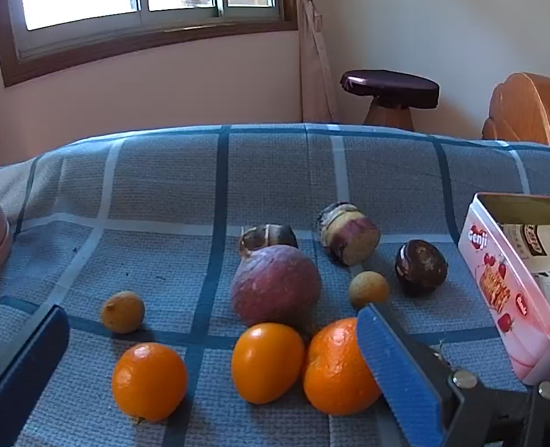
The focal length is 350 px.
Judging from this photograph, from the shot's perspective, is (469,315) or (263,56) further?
(263,56)

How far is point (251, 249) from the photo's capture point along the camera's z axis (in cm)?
21.7

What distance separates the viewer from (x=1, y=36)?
633 mm

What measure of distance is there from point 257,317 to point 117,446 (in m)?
0.098

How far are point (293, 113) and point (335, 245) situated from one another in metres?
2.161

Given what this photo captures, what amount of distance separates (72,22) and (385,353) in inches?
49.36

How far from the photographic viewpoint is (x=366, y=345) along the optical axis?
4.33 inches

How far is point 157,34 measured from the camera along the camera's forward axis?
3.734 ft

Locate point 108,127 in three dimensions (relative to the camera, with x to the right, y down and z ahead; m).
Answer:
(-0.582, -0.339, 1.090)

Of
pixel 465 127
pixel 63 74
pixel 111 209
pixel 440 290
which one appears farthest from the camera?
pixel 465 127

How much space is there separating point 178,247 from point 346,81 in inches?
72.75

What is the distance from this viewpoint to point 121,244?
260mm

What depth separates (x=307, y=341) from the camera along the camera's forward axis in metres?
0.188

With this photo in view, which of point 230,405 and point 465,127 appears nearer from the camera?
point 230,405

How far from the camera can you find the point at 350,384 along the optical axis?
136 mm

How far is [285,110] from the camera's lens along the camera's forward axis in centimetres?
216.4

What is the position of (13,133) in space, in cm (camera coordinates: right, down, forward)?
(-75.4, -26.5, 77.9)

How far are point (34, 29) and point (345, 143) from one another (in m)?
1.052

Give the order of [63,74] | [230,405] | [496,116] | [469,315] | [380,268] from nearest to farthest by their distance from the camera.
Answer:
[230,405], [469,315], [380,268], [63,74], [496,116]

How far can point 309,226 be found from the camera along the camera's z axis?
0.284 meters

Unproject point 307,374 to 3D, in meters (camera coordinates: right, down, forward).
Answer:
(0.017, 0.069, 0.150)

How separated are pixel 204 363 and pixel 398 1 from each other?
248.4 cm

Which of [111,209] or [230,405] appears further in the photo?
[111,209]
